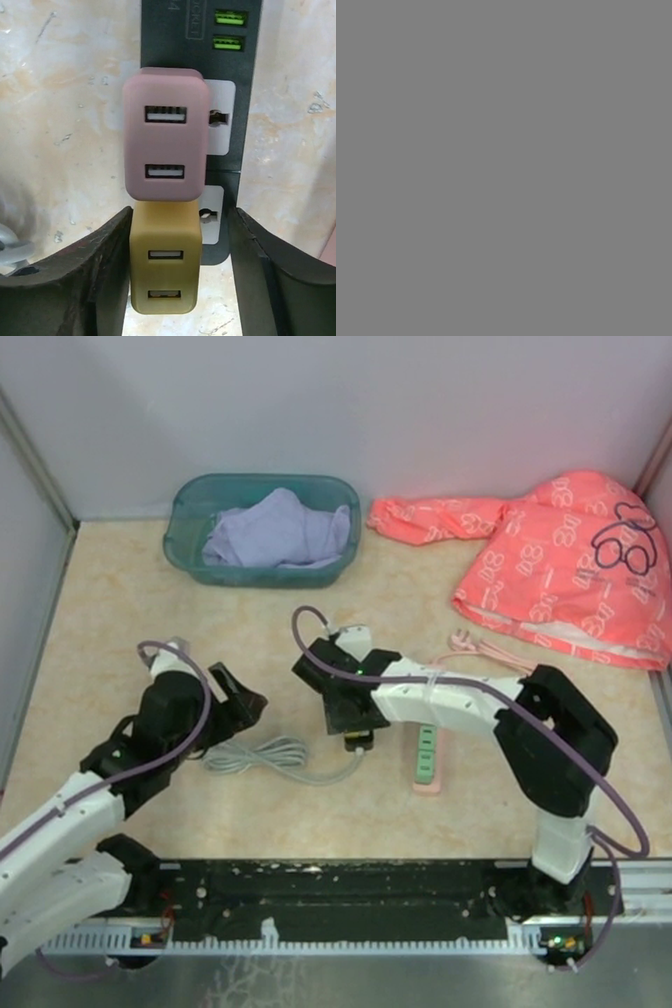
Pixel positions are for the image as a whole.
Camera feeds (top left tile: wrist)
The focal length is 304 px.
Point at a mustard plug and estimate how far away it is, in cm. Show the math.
Pixel: (165, 276)
Edge pixels: (130, 257), (200, 257)
Apparent size = 200 - 130 = 70 px
Actual size ≈ 2.7 cm
Distance = focal length × actual size / apparent size = 304 × 2.7 / 70 = 11.7 cm
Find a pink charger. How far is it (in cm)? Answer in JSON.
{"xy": [166, 133], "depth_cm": 10.4}
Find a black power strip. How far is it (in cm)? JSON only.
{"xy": [172, 42], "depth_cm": 12.3}
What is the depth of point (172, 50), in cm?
12.4
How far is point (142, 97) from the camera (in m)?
0.10
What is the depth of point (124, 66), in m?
0.15
